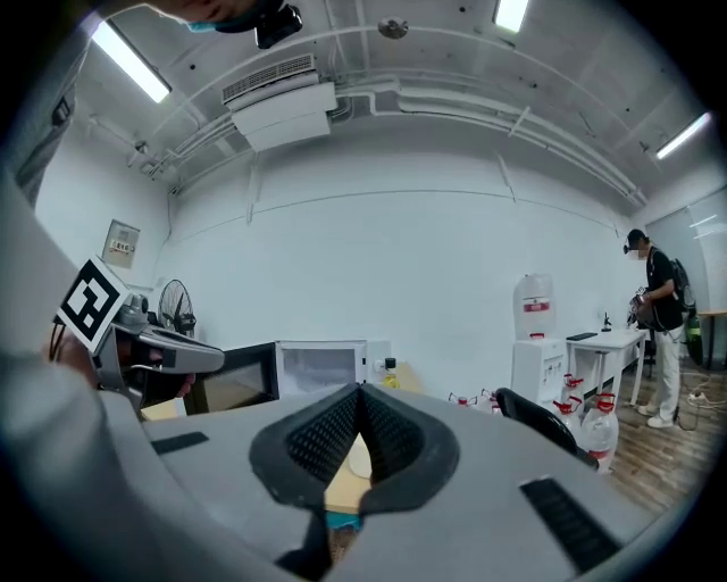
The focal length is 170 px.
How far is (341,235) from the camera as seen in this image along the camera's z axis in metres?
1.302

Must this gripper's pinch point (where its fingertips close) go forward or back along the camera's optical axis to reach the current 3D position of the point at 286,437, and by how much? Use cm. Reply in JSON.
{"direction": "back", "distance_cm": 5.6}

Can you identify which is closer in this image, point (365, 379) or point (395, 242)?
point (365, 379)

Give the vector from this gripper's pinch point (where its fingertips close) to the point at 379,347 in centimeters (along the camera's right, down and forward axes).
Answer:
(6.0, 11.2, 43.0)

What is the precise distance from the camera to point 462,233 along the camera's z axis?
1222 mm

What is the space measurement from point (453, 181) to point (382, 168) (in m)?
0.664

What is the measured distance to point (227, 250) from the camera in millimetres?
1395

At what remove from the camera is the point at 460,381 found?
108.9 centimetres

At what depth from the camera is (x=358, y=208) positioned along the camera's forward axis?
1.323 m

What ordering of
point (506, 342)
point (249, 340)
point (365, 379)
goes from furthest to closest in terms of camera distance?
point (249, 340)
point (506, 342)
point (365, 379)

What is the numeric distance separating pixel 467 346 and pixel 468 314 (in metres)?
0.233

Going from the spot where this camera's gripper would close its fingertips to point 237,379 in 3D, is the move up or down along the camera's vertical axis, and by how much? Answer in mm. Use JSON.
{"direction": "down", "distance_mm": 186}

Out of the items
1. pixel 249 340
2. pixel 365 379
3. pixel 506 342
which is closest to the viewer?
pixel 365 379

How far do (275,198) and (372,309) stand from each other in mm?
1388

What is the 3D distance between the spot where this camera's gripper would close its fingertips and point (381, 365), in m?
0.448

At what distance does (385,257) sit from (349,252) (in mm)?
276

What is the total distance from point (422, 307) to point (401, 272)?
0.292m

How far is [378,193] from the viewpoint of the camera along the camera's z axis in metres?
1.326

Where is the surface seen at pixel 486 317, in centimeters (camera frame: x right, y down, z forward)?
(92.9, 16.4, 113.0)

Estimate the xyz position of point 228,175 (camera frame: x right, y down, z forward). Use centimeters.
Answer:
(-163.1, -146.1, 151.6)

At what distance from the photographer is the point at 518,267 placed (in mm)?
1149

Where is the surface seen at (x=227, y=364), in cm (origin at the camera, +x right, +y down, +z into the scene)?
(-35.9, 18.1, 36.9)

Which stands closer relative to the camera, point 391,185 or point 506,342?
point 506,342

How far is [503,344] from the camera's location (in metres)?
1.090

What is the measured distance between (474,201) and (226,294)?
2.378 meters

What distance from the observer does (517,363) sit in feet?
3.313
